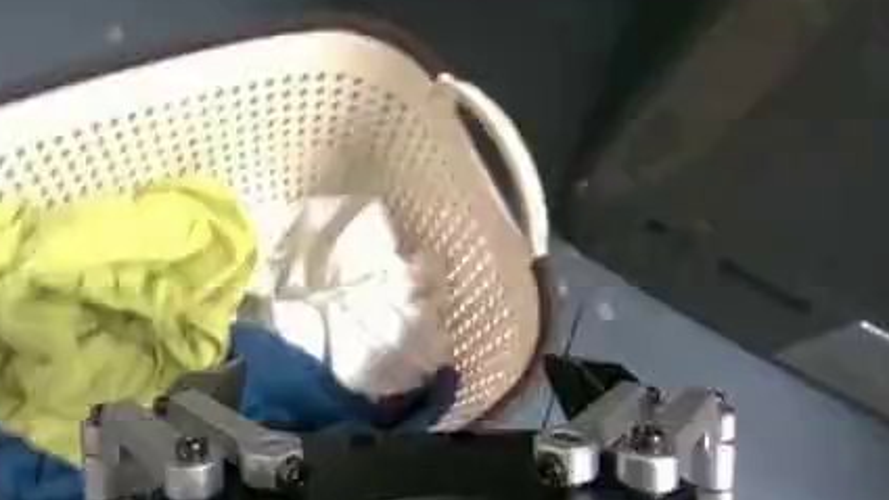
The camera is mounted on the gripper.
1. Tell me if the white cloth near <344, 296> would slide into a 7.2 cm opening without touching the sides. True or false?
false
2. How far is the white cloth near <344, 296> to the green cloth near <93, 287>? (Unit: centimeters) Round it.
18 cm
